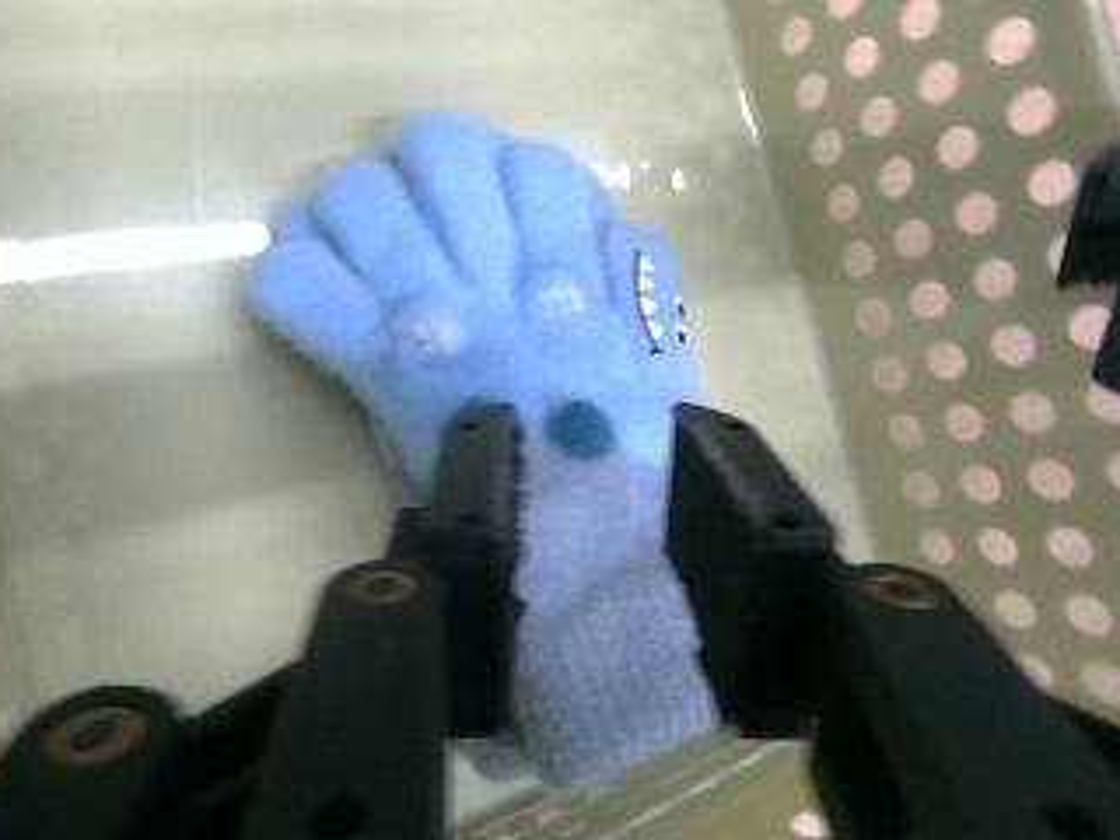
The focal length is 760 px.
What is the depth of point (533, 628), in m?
0.136
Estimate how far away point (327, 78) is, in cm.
16.7
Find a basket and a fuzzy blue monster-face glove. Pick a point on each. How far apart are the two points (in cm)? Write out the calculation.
Basket: at (89, 488), depth ≈ 13.8 cm
Fuzzy blue monster-face glove: at (460, 281), depth ≈ 15.0 cm
Difference in the image plane ≈ 7.8 cm
Depth difference = 15.0 - 13.8 = 1.2 cm
Straight-line distance = √(difference in the image plane² + depth difference²) = √(7.8² + 1.2²) = 7.9 cm
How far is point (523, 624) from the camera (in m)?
0.135
